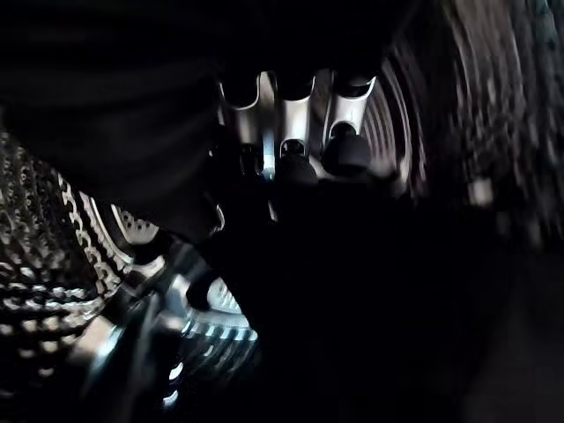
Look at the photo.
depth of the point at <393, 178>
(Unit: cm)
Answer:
around 16.9 cm
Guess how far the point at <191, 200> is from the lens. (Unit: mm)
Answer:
around 69 mm
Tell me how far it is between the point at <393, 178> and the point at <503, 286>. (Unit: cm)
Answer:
around 11.6 cm
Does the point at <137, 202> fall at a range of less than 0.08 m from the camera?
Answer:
yes
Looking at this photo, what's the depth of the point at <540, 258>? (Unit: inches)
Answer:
around 2.6 in
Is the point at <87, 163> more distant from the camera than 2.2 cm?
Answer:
yes
